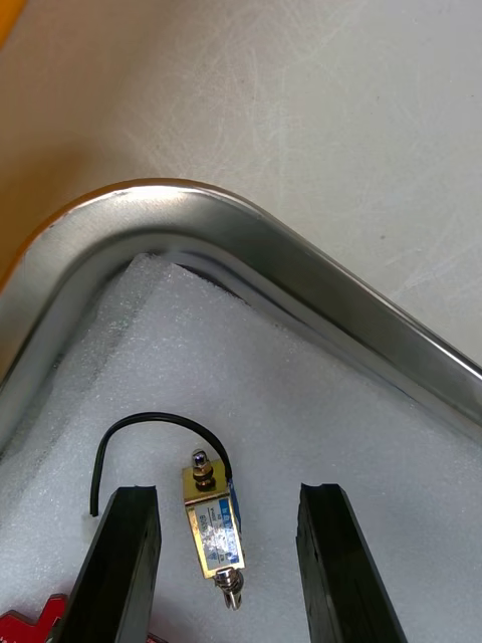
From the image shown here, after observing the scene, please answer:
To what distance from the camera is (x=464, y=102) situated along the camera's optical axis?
0.365ft

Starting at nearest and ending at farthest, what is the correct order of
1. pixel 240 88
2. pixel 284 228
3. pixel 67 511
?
1. pixel 284 228
2. pixel 240 88
3. pixel 67 511

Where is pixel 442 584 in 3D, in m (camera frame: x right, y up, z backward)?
(0.077, -0.100, -0.143)

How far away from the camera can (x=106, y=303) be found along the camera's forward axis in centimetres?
11.3

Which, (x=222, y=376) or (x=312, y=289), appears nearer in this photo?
(x=312, y=289)

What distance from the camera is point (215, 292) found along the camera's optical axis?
0.115 meters

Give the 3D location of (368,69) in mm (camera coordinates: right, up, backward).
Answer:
(38, 67, -108)

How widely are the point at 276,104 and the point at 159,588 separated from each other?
16.1cm

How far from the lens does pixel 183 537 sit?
0.133m

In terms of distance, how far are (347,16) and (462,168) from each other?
0.175 feet

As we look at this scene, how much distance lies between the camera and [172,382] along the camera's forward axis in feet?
0.394

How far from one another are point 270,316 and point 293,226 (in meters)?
0.027

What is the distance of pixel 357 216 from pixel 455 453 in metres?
0.086

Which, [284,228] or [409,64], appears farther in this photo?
[409,64]

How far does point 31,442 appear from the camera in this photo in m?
0.122

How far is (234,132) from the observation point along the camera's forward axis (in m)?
0.110

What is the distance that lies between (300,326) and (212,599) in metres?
0.104

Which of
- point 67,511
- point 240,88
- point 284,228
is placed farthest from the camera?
point 67,511

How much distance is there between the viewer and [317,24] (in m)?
0.105

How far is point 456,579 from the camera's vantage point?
143mm

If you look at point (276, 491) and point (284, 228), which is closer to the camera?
point (284, 228)

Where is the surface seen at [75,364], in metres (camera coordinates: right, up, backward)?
(-0.046, -0.016, -0.117)

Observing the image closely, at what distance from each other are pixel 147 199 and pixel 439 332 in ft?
0.327
